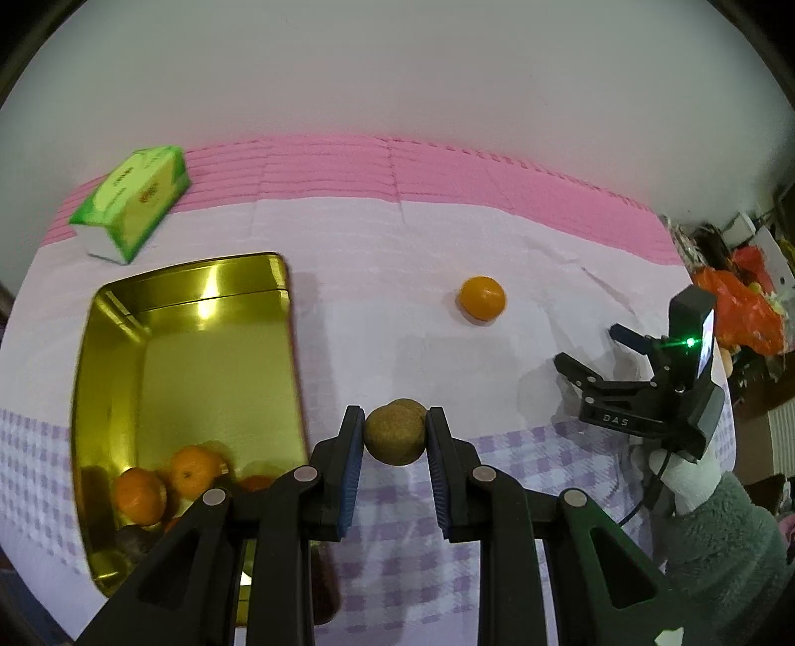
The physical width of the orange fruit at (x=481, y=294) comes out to 4 centimeters.
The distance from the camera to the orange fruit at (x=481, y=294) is 23 centimeters.
